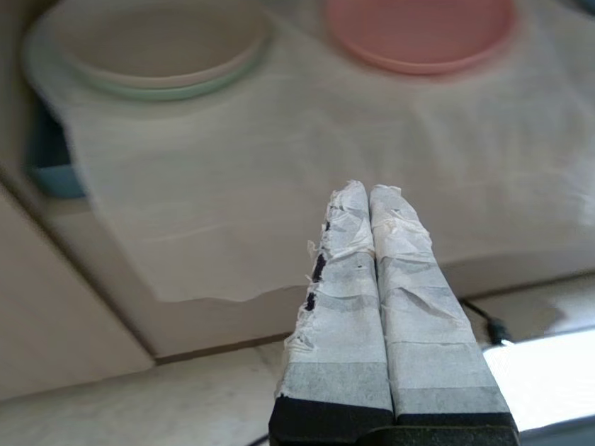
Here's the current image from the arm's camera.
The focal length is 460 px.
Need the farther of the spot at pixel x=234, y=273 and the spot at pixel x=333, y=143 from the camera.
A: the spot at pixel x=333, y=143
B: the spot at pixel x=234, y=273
B
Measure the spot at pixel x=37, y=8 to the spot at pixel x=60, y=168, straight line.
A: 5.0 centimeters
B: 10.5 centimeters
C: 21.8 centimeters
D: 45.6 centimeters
C
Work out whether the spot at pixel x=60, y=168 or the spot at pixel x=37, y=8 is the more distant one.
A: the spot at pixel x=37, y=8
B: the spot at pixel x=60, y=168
A
